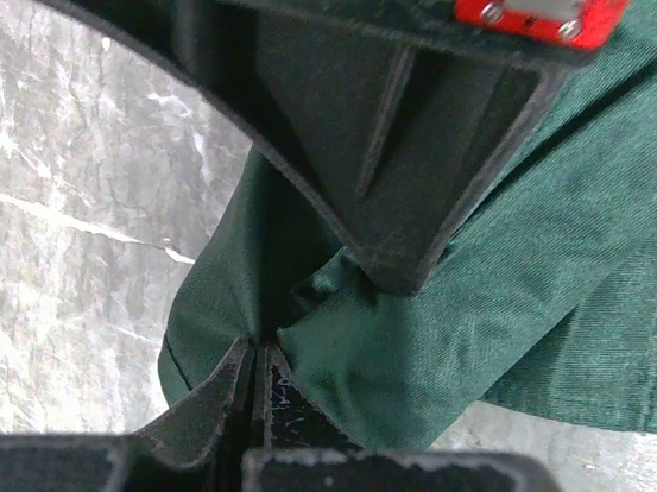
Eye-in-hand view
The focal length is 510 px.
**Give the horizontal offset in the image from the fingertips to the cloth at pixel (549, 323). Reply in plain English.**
Looks like 7.9 cm right.

